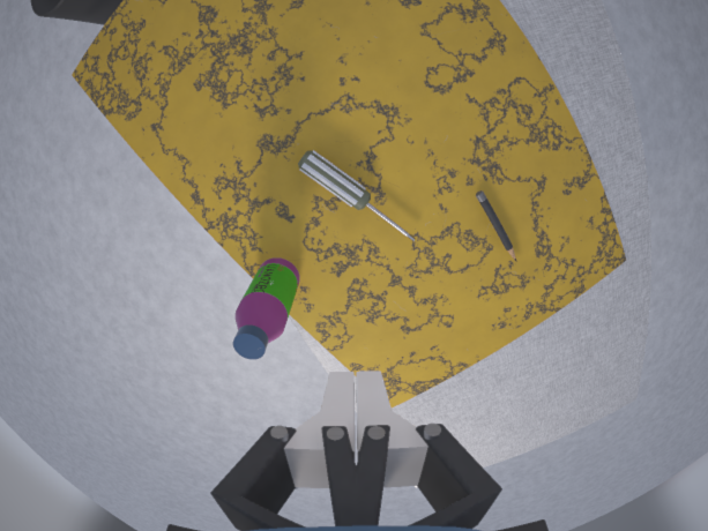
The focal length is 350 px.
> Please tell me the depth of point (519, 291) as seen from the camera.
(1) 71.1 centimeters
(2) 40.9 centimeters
(2) 40.9 centimeters
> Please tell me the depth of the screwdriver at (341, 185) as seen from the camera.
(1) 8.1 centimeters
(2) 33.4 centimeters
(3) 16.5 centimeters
(2) 33.4 centimeters
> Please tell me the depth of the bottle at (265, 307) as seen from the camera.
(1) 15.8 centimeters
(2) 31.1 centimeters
(2) 31.1 centimeters
